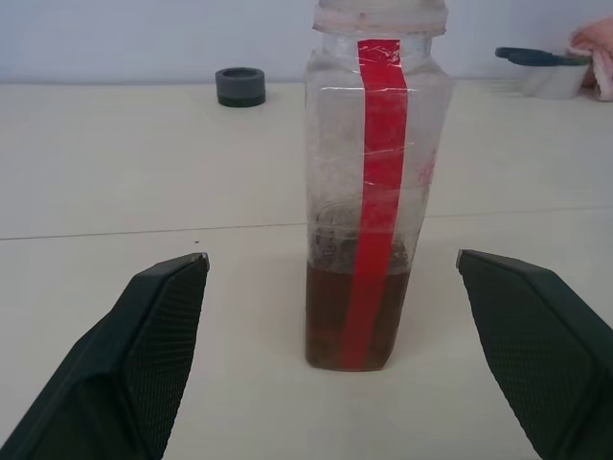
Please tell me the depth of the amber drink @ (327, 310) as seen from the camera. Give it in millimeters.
The depth is 161 mm.
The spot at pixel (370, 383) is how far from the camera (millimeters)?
I'd estimate 174 mm.
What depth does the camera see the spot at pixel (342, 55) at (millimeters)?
Its depth is about 117 mm.
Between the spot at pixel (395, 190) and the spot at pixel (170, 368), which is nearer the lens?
The spot at pixel (170, 368) is closer to the camera.
